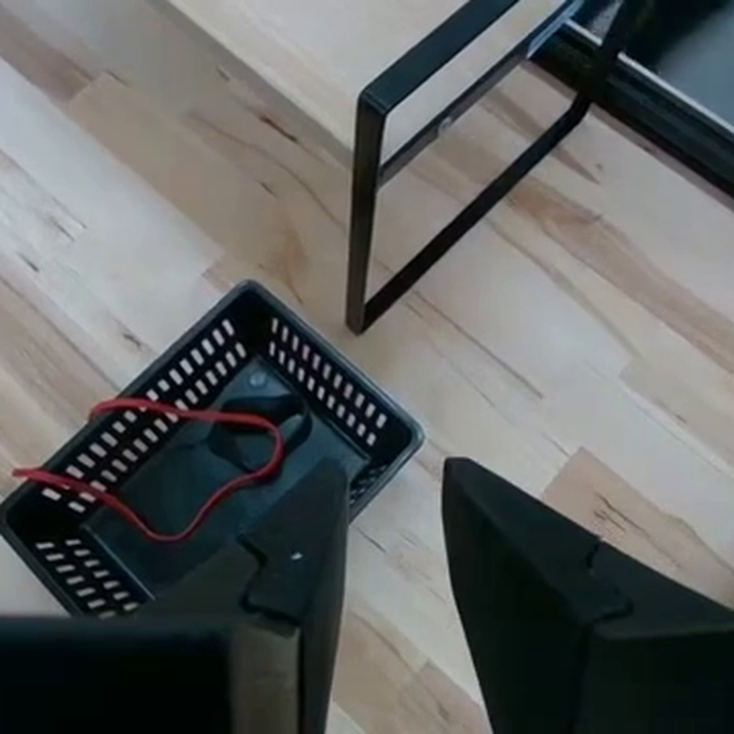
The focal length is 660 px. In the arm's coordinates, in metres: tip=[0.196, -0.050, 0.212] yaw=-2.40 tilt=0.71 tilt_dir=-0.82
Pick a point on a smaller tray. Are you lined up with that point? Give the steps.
Smaller tray: pixel (247, 355)
Where the gripper would land if lowered straight down: (360, 568)
Error right in the image ≈ -0.057 m
Error up in the image ≈ 0.105 m
Image right, in the arm's axes = (cos(yaw), sin(yaw)) = (cos(-2.40), sin(-2.40)) = (-0.737, -0.675)
Image up, in the arm's axes = (-sin(yaw), cos(yaw)) = (0.675, -0.737)
Move = error right × image right + error up × image up = -0.057 × (-0.737, -0.675) + 0.105 × (0.675, -0.737) = (0.113, -0.039) m
Goal = tip + move = (0.196, -0.050) + (0.113, -0.039) = (0.309, -0.089) m
Length of the move = √(0.113² + (-0.039)²) = 0.120 m
Lined up (within 0.02 m)? 0.120 ≥ 0.02, so no
